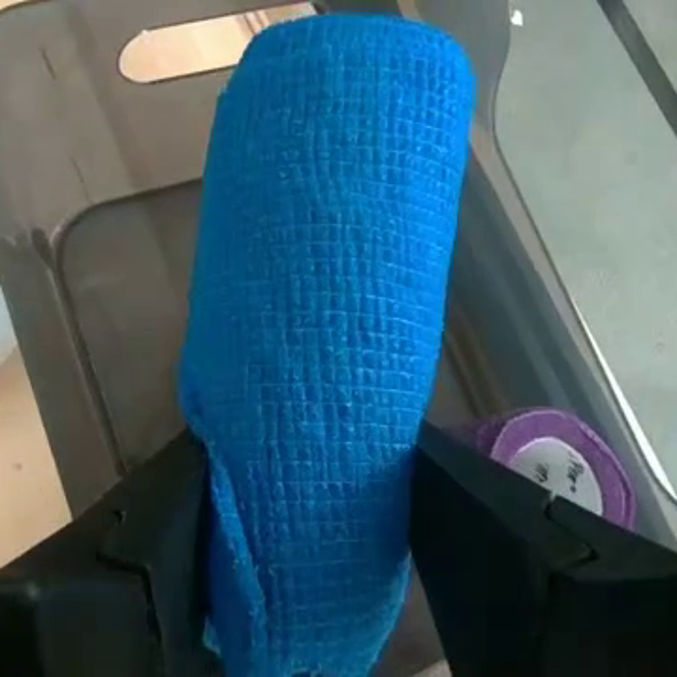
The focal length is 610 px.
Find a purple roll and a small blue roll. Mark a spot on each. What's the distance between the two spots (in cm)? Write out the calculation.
Purple roll: at (557, 467), depth ≈ 15.4 cm
Small blue roll: at (320, 283), depth ≈ 9.2 cm
Difference in the image plane ≈ 7.8 cm
Depth difference = 15.4 − 9.2 = 6.2 cm
Distance = √(difference in the image plane² + depth difference²) = √(7.8² + 6.2²) = 10.0 cm
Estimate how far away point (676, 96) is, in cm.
145.8
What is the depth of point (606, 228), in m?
1.326
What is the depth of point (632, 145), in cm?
139.7
